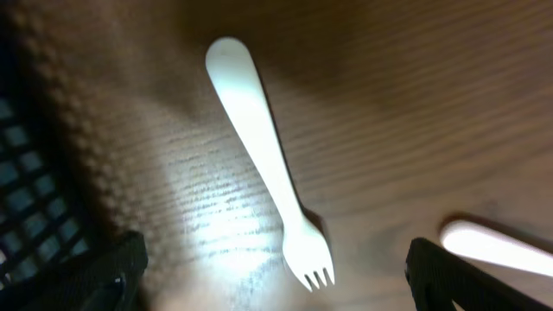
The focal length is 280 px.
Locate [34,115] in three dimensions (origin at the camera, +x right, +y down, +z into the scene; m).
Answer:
(-0.117, -0.019, 0.135)

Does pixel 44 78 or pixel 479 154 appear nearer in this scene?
pixel 44 78

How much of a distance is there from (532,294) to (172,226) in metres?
0.25

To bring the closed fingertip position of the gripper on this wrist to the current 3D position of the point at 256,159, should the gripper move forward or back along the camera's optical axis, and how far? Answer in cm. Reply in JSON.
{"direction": "forward", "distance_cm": 6.1}

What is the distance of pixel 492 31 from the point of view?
5.66 inches

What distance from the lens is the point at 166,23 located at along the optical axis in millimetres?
134

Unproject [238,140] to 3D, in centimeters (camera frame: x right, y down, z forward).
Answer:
(-2.0, -0.8, 15.3)

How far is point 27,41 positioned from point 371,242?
0.22 meters

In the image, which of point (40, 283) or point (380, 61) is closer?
point (40, 283)

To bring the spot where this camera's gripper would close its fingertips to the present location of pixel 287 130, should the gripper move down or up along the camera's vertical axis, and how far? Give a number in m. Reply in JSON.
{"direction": "up", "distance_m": 0.048}

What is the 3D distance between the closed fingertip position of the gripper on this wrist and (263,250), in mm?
85

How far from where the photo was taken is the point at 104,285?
0.08m

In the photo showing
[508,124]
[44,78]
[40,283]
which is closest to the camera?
[40,283]

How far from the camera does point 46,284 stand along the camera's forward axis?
0.213 feet

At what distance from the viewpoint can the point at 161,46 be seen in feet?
0.45

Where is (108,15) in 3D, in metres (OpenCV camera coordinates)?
(-0.078, -0.066, 0.132)

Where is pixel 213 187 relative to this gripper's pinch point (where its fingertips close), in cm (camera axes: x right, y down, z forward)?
(-3.4, -1.6, 6.6)

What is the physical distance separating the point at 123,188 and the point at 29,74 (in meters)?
0.07

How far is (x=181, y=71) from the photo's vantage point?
0.462ft

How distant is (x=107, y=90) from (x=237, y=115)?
6.7 cm

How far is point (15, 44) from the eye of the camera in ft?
0.43

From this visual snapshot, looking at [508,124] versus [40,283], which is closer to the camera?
[40,283]

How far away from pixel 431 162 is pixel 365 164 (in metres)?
0.04

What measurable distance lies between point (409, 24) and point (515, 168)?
111 mm

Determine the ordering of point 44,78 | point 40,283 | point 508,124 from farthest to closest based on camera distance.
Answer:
point 508,124
point 44,78
point 40,283

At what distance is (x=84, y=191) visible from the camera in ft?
0.51

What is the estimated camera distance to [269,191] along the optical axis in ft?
0.53
